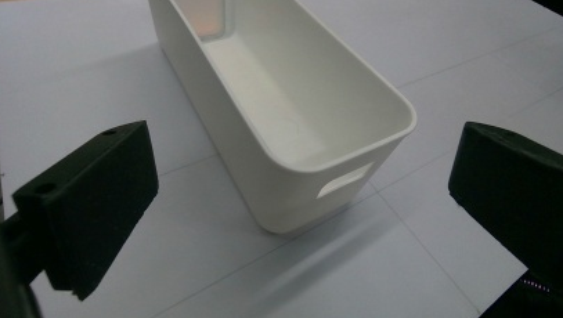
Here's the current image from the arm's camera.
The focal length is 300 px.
- How far apart are the surface at (194, 111) and the surface at (280, 266) in real space, point to point?
A. 2.7 cm B. 4.8 cm C. 8.8 cm D. 16.0 cm
- D
- distance from camera to the surface at (194, 111)?
A. 15.0 cm B. 8.1 cm C. 27.9 cm
- C
- Could you estimate how far the surface at (205, 257) is from the camera?
A. 13.0 cm B. 20.3 cm C. 8.3 cm D. 5.3 cm
- B
- Is the surface at (3, 130) or is the surface at (198, 62) the farther one from the camera?
A. the surface at (3, 130) B. the surface at (198, 62)
- A
- Guess how far the surface at (515, 147) is from the lens.
A. 13.0 cm B. 3.7 cm C. 6.9 cm D. 1.9 cm
- C
